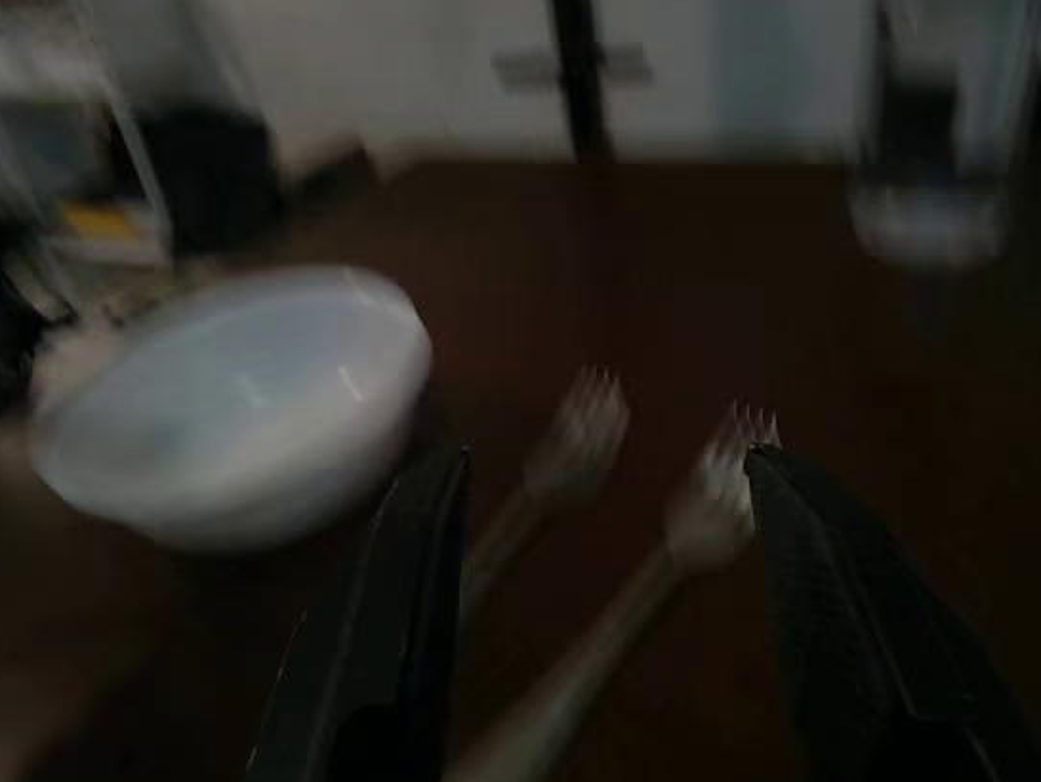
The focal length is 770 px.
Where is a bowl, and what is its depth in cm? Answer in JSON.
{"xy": [250, 407], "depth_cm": 34.8}
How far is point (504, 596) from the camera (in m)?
0.239
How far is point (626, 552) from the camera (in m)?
0.244
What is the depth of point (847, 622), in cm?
7.5
